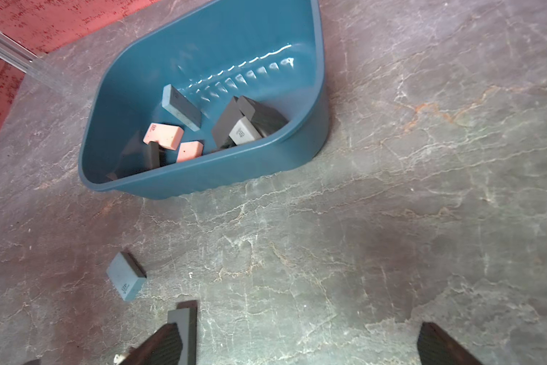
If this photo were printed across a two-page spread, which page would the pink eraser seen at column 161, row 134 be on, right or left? left
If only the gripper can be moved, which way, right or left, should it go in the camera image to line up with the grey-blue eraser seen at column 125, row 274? left
